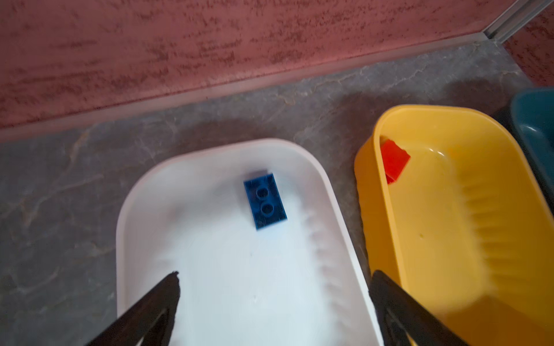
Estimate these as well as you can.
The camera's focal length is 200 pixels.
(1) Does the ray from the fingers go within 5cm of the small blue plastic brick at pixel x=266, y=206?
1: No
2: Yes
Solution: 2
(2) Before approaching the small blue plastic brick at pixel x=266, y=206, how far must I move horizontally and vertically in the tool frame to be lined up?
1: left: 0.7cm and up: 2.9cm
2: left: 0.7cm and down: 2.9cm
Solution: 2
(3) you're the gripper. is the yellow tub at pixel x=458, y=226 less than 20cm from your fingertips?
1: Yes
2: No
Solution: 2
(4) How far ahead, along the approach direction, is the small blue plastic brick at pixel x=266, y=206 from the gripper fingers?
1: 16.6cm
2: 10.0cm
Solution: 2
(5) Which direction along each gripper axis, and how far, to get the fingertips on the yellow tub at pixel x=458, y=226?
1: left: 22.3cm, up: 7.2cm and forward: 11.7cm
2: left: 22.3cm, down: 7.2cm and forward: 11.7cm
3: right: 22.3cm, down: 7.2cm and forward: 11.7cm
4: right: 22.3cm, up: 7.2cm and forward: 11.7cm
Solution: 3
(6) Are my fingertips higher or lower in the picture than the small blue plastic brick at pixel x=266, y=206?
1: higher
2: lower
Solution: 2
